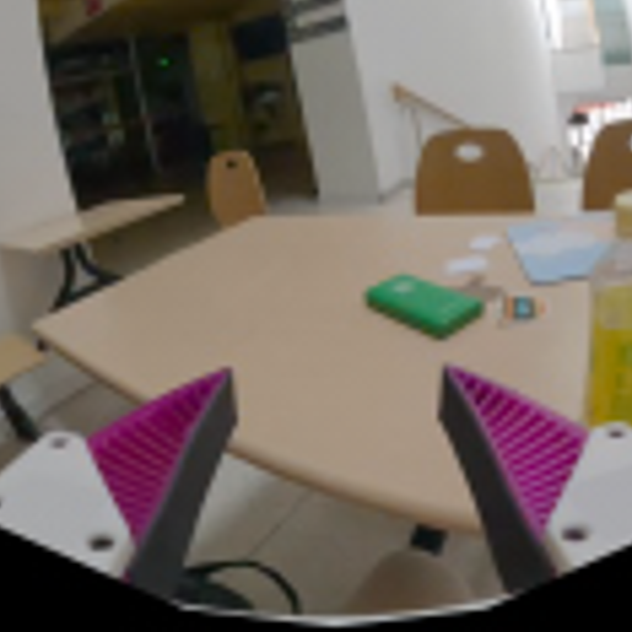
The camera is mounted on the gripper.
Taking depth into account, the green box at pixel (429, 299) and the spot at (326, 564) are 814mm apart.
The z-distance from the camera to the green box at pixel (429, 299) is 502mm.
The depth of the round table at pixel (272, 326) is 571mm.
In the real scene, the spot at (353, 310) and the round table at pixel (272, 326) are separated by 99mm, point to point.
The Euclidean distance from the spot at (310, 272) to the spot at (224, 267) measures 178mm.
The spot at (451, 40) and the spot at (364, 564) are 4792mm apart.
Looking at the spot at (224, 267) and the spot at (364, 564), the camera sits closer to the spot at (224, 267).
